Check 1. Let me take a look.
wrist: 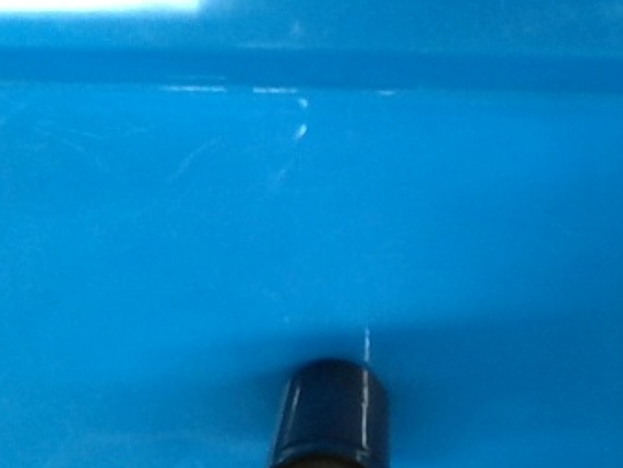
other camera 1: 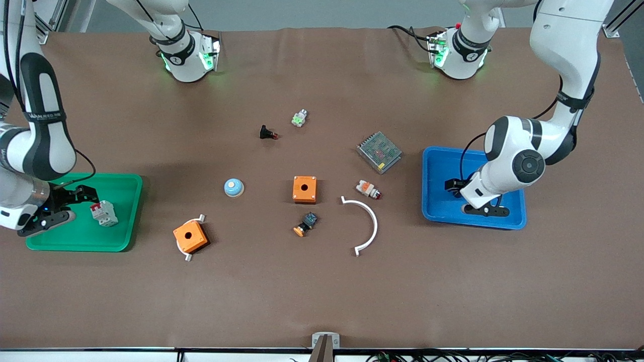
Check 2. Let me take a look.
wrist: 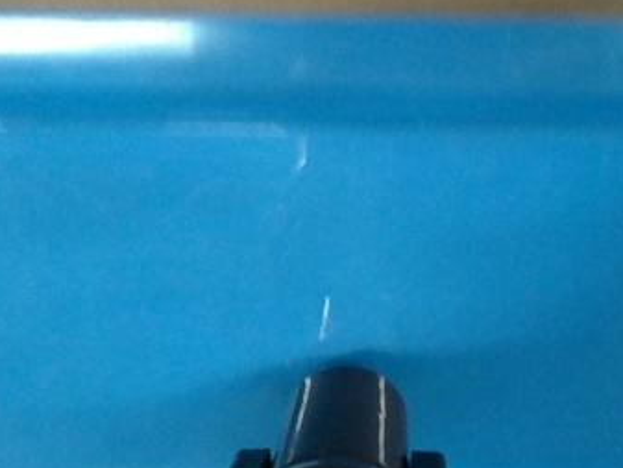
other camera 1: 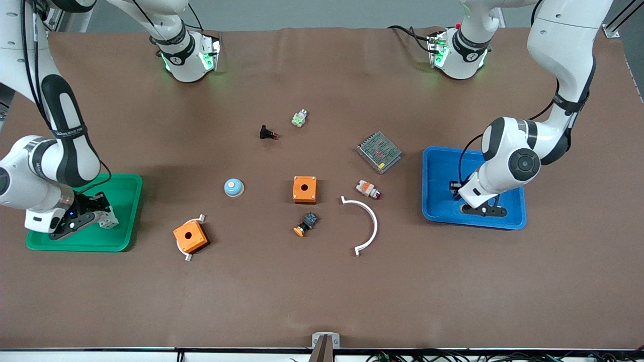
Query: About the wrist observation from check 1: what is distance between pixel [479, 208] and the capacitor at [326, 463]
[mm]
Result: 73 mm
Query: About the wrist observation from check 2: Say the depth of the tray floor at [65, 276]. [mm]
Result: 184 mm
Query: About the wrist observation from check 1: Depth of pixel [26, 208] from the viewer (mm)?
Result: 188 mm
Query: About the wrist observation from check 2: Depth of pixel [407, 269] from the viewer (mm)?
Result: 175 mm
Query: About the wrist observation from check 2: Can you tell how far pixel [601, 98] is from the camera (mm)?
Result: 146 mm
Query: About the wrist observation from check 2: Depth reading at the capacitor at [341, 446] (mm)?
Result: 140 mm
